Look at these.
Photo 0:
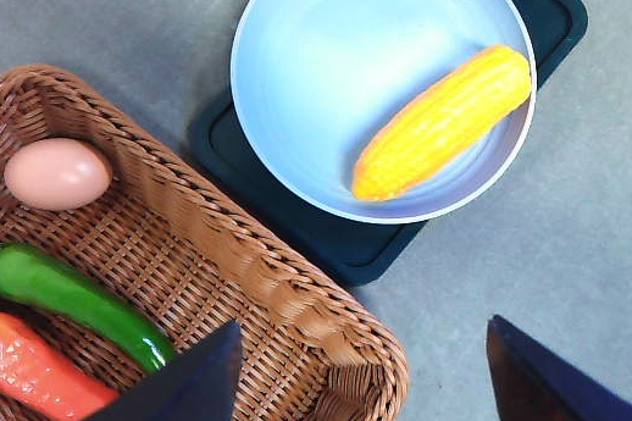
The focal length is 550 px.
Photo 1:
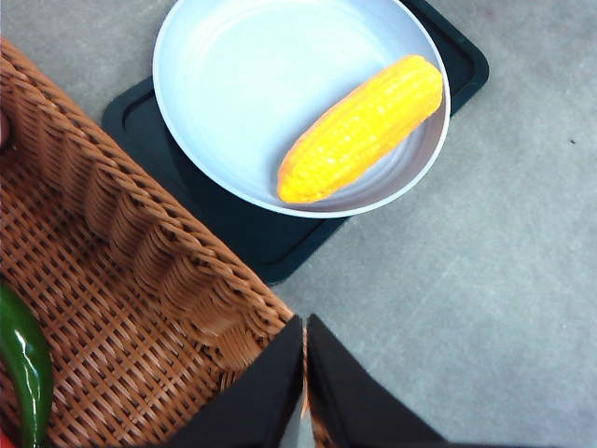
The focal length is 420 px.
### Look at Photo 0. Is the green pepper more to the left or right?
left

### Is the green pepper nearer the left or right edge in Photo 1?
left

